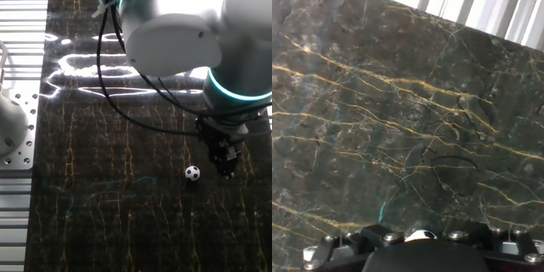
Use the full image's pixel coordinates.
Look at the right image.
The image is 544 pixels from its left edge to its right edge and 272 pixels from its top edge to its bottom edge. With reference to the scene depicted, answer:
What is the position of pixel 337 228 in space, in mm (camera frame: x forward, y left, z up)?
(336, 68, -89)

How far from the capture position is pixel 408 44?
328mm

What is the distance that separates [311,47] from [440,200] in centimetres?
19.2

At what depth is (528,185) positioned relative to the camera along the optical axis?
0.324 meters

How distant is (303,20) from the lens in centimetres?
33.3

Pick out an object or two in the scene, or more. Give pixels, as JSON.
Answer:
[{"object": "ball", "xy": [422, 234]}]

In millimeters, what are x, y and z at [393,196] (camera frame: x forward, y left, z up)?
(332, 14, -59)

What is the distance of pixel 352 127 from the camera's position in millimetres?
333

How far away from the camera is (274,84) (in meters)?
0.336

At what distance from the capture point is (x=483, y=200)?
327 mm

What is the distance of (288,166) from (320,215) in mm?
56

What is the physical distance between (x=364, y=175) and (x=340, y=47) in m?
0.125

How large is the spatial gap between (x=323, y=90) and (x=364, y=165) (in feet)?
0.270

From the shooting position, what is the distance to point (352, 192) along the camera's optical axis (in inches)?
13.18

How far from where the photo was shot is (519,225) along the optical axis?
0.325 m
